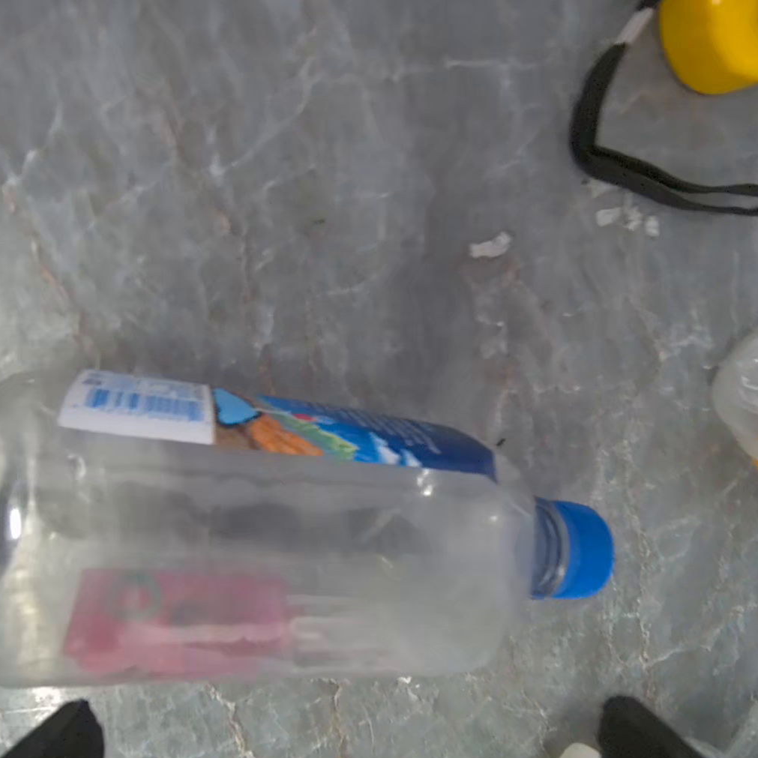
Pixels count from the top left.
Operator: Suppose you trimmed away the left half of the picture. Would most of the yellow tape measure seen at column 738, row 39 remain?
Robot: Yes
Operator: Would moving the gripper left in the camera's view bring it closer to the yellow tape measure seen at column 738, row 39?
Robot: No
